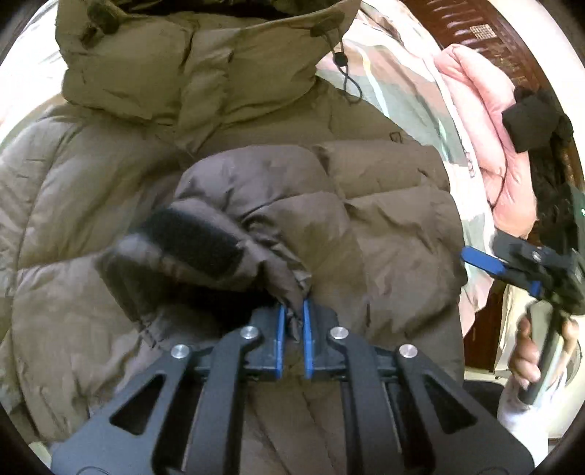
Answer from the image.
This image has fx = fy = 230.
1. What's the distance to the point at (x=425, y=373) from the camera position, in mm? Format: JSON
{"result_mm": 52}
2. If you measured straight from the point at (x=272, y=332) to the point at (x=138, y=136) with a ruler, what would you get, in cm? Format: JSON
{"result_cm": 14.2}
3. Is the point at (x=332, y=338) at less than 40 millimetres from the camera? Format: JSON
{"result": false}
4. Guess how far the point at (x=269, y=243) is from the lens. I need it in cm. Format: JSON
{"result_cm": 9.6}
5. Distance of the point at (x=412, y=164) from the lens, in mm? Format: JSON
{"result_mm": 169}
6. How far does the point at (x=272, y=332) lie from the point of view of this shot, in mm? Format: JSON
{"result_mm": 76}
